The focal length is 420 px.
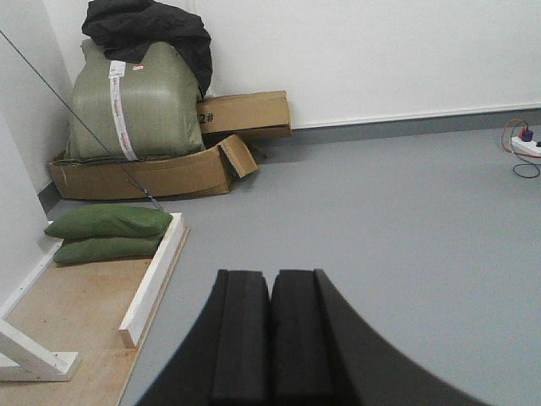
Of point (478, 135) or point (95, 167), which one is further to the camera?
point (478, 135)

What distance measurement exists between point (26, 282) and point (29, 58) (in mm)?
1162

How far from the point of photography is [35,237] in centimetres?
169.0

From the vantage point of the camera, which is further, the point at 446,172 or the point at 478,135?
the point at 478,135

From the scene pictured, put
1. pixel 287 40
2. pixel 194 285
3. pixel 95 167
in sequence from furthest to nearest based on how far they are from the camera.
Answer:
pixel 287 40 → pixel 95 167 → pixel 194 285

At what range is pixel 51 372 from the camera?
46.41 inches

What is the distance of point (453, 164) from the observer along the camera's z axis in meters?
2.096

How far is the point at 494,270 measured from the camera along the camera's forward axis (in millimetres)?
1411

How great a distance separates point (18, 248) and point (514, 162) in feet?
7.223

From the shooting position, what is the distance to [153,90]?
192.4cm

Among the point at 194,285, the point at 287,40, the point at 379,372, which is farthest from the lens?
the point at 287,40

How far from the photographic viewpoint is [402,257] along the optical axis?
1522 mm

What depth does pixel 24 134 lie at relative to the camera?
2050mm

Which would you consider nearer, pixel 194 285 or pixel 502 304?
pixel 502 304

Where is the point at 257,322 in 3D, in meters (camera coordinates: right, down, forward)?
(-0.003, 0.035, 0.110)

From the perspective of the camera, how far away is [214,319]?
11.2cm

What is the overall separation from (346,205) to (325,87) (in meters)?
0.817

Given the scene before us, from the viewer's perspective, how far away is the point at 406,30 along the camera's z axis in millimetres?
2196

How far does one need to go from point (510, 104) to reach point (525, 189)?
73.9cm

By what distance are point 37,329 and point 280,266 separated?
0.829m

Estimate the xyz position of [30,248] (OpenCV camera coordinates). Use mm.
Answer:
(-940, 232, 1658)

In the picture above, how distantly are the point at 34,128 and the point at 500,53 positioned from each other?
2.432 m

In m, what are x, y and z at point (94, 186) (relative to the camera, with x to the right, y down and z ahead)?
(-0.882, -0.013, 2.110)
